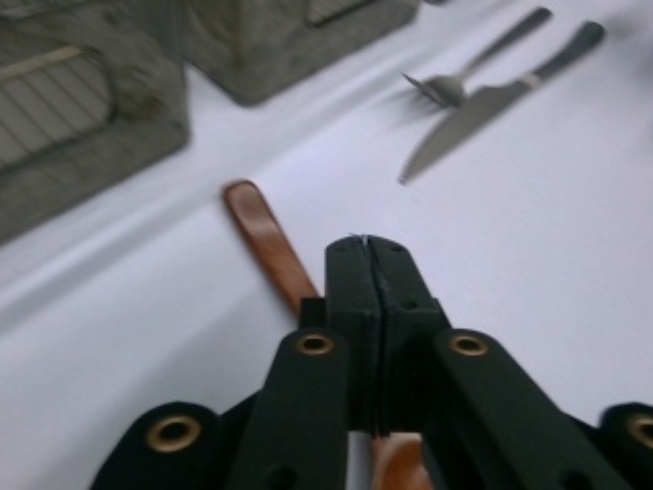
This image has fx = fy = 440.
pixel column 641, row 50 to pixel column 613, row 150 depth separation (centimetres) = 6
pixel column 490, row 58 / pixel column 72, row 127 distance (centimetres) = 24
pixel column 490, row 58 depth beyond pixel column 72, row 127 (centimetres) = 9
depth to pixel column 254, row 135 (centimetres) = 21
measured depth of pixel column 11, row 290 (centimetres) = 16
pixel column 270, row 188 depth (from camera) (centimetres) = 20
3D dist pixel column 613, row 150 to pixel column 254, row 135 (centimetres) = 20
